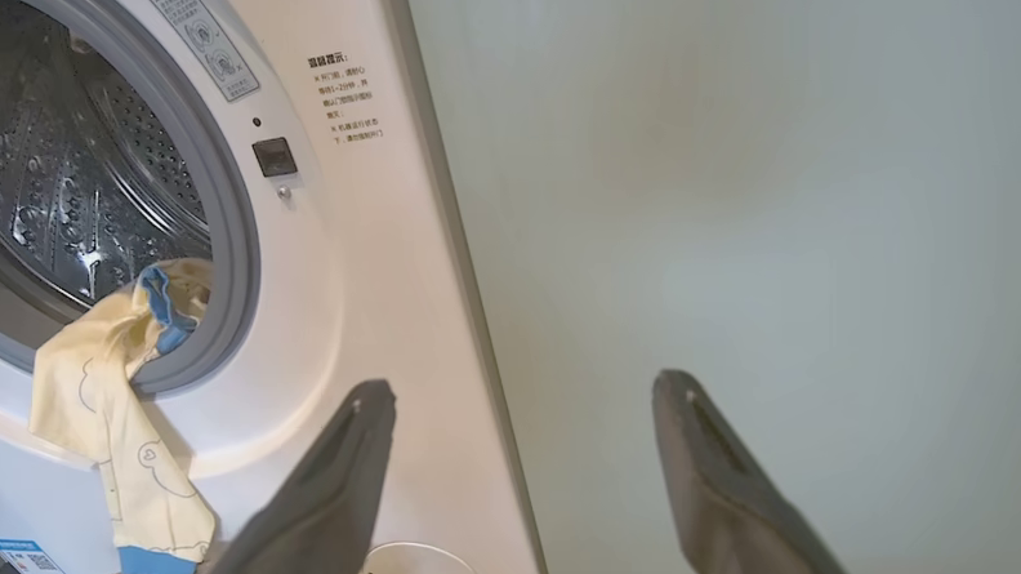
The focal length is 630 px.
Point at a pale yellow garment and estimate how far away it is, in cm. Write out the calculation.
Location: (90, 419)
Edge pixels: (79, 318), (142, 547)
Size in pixels = √((142 - 79)² + (547 - 318)²) = 238 px
Physical size ≈ 20.8 cm
Distance from the camera = focal length × physical size / size in pixels = 630 × 20.8 / 238 = 55.1 cm
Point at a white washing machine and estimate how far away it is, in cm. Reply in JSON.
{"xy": [67, 65], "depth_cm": 50.0}
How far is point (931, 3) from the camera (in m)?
0.28
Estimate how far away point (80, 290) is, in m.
0.60
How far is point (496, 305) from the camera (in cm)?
40.3
